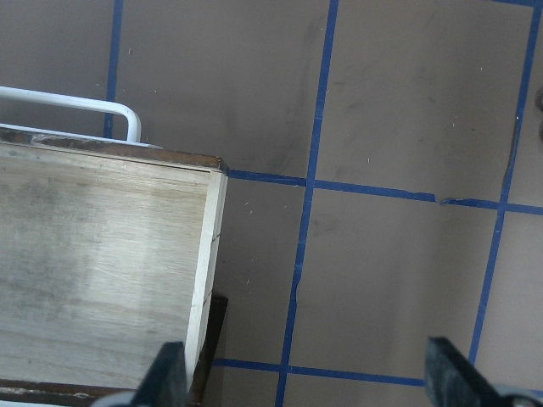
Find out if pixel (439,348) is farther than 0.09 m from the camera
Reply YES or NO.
YES
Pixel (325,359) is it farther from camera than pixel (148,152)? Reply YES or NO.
YES
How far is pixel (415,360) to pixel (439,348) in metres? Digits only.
0.415
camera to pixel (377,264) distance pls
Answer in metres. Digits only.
0.485
